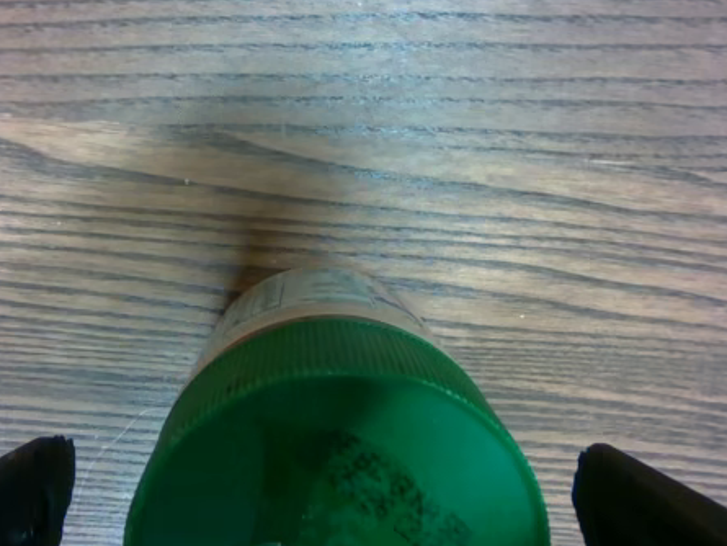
[request] I want the one farther from the camera, the spot at pixel 664,236 or the spot at pixel 138,159.
(A) the spot at pixel 664,236
(B) the spot at pixel 138,159
[reply] (A) the spot at pixel 664,236
[request] State how much farther from the camera the spot at pixel 592,187 is than the spot at pixel 12,185.
(A) 2 centimetres
(B) 4 centimetres
[reply] (A) 2 centimetres
[request] Tell me the distance from the viewpoint to the spot at pixel 580,190.
(A) 25 centimetres
(B) 16 centimetres
(C) 38 centimetres
(D) 58 centimetres
[reply] (B) 16 centimetres
[request] What distance is the spot at pixel 559,283 from the camera at?
(A) 17 centimetres
(B) 34 centimetres
(C) 139 centimetres
(D) 68 centimetres
[reply] (A) 17 centimetres
[request] Give me the depth of the spot at pixel 343,118.
(A) 2 centimetres
(B) 8 centimetres
(C) 15 centimetres
(D) 4 centimetres
[reply] (C) 15 centimetres
